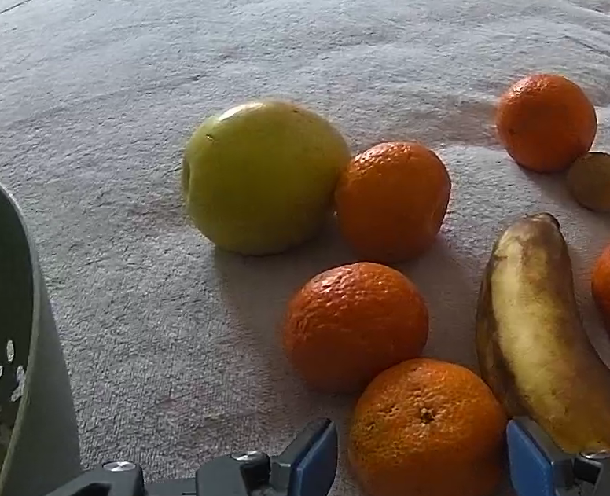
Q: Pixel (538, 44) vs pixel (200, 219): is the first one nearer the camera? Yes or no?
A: No
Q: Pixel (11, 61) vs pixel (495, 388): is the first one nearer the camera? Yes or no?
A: No
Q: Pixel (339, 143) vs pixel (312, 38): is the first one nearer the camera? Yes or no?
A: Yes
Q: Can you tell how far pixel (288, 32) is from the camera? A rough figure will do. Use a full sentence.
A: Pixel (288, 32) lies at roughly 378 mm from the camera.
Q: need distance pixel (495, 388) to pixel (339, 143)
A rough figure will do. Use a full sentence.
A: Measured point to point, pixel (495, 388) and pixel (339, 143) are 116 mm apart.
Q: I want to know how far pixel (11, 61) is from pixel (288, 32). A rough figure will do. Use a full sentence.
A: The distance of pixel (11, 61) from pixel (288, 32) is about 234 mm.
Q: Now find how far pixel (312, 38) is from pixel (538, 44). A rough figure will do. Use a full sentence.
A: The actual distance between pixel (538, 44) and pixel (312, 38) is close to 145 mm.
